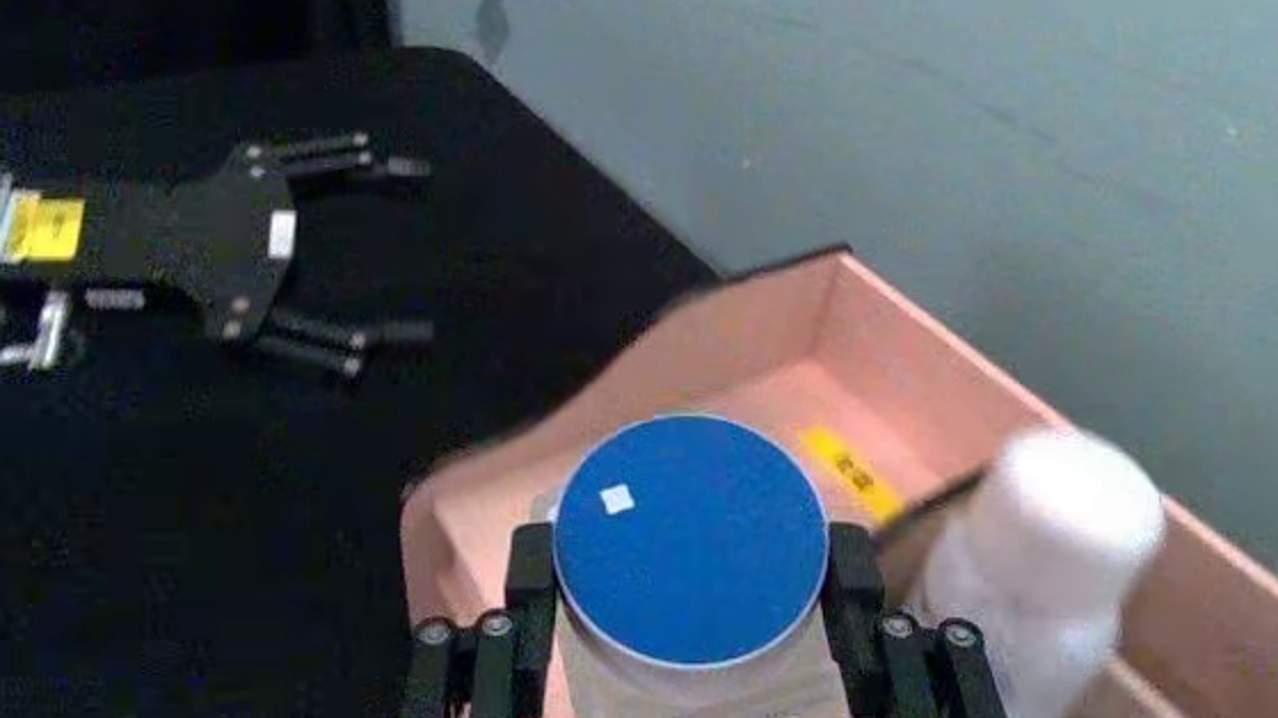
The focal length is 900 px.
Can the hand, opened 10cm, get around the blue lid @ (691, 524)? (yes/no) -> Yes.
